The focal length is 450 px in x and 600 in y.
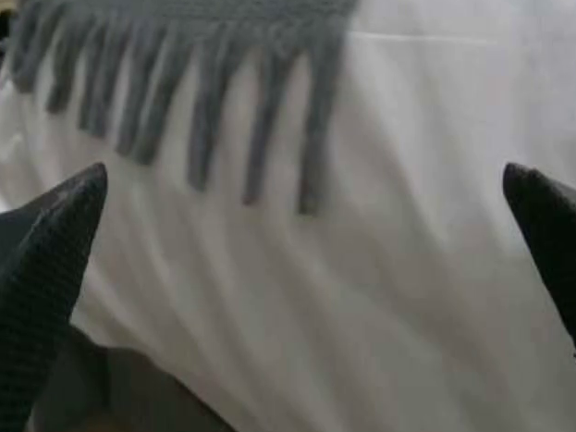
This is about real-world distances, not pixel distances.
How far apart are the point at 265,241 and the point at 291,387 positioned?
0.230 ft

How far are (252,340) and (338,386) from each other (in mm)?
63

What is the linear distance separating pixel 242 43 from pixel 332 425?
7.62 inches

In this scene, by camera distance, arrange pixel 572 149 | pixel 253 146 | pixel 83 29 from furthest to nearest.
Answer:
pixel 83 29, pixel 253 146, pixel 572 149

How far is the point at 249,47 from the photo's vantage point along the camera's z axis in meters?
0.304

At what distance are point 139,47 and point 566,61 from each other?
317 millimetres

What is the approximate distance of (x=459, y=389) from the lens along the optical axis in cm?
23.4

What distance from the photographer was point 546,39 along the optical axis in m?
0.224

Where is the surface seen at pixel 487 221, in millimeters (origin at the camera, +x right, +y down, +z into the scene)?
(97, 2, 227)

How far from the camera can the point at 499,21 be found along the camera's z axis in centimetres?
23.5

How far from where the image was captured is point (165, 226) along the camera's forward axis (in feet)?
1.170

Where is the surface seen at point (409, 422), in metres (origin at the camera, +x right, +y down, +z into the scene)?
(0.064, 0.082, 0.250)

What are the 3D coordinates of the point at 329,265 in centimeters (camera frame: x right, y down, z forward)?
(2.4, 2.1, 27.1)

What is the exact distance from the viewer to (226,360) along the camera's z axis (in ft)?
1.041

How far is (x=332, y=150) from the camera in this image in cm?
26.9

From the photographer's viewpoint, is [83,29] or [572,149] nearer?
[572,149]

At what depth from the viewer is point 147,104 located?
0.373 m

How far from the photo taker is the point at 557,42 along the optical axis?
0.222 metres

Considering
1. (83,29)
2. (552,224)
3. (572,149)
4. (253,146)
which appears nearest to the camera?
(552,224)

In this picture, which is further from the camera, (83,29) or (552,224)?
(83,29)

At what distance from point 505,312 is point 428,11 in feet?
0.411

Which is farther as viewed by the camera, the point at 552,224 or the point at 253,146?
the point at 253,146

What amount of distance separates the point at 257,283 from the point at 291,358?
41mm
